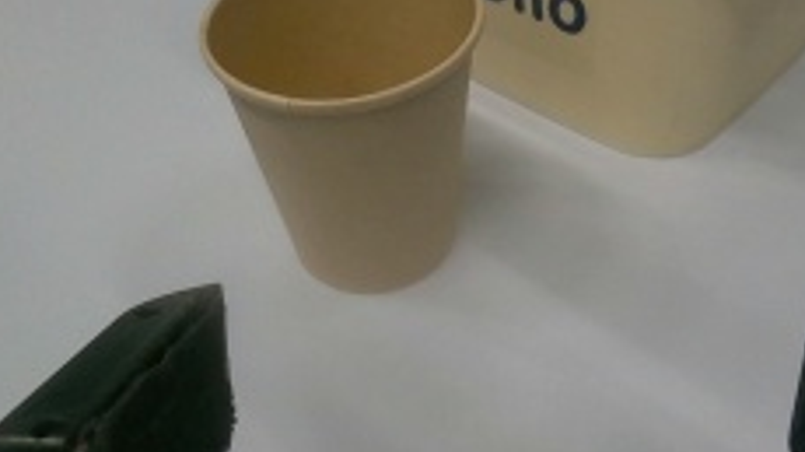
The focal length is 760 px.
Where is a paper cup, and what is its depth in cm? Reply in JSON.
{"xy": [341, 29], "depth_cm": 23.0}
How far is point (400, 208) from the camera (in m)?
0.206
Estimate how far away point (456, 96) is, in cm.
18.7
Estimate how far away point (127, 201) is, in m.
0.270
